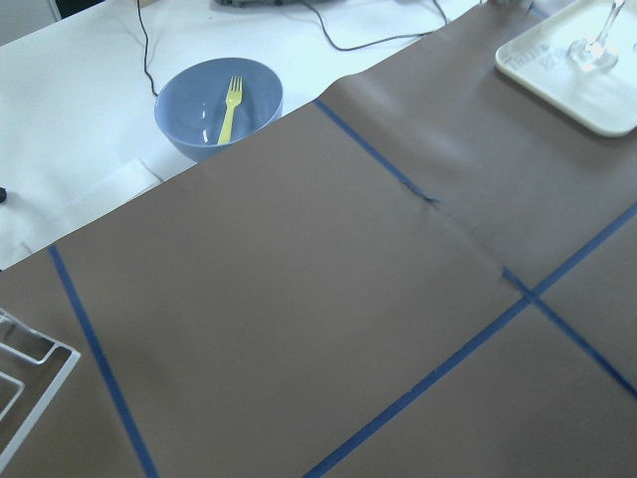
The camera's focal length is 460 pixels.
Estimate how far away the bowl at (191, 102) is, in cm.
71.4
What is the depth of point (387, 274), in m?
0.514
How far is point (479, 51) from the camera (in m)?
0.706
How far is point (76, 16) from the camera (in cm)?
101.9
